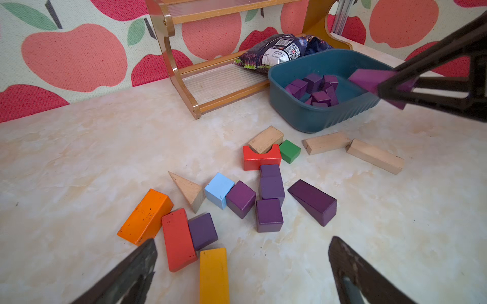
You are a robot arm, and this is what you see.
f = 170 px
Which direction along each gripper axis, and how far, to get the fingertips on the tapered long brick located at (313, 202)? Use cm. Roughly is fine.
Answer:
Right: 10 cm, down: 8 cm and forward: 11 cm.
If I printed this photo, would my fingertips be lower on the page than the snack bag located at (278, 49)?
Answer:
Yes.
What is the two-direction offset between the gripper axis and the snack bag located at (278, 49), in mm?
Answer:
Right: 90 mm and up: 101 mm.
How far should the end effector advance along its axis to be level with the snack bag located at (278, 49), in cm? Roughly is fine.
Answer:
39 cm.
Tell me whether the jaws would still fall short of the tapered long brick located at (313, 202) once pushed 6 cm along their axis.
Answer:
Yes.
